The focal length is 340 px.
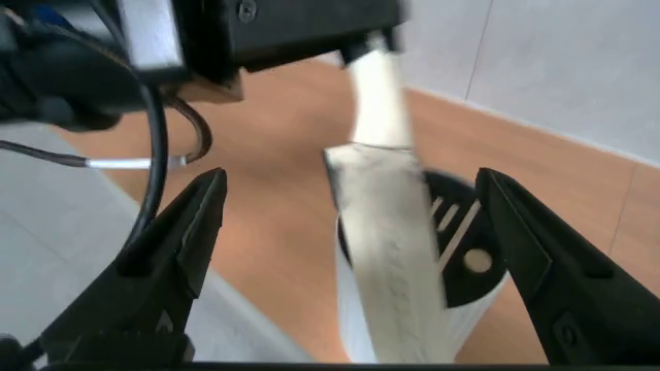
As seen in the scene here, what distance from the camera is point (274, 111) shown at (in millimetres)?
811

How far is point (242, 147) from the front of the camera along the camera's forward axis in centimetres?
71.9

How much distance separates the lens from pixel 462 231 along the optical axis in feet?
0.94

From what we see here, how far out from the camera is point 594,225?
1.665ft

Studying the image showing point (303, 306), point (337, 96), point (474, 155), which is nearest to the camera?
point (303, 306)

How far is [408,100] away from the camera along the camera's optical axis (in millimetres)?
780

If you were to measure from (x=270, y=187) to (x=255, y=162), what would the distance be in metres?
0.09

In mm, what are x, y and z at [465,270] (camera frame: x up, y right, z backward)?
(-67, 108, -261)

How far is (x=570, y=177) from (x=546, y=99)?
14.9cm

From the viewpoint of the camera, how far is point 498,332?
0.41 m

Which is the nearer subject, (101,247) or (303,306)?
(303,306)

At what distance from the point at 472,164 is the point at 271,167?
381mm

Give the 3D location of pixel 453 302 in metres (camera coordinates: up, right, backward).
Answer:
(-0.086, 0.092, -0.244)

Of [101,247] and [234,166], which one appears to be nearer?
[234,166]

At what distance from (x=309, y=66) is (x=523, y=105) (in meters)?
0.56

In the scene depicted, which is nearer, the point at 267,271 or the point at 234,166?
the point at 267,271

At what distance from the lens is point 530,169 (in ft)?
1.97

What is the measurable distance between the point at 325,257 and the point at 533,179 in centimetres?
38.9

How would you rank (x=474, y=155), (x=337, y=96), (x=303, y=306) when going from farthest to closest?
(x=337, y=96) → (x=474, y=155) → (x=303, y=306)

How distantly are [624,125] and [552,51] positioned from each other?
0.17 meters

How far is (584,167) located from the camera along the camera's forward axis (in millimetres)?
592

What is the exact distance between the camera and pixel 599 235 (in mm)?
494

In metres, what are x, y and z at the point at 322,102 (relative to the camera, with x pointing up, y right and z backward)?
(0.202, -0.012, -0.818)
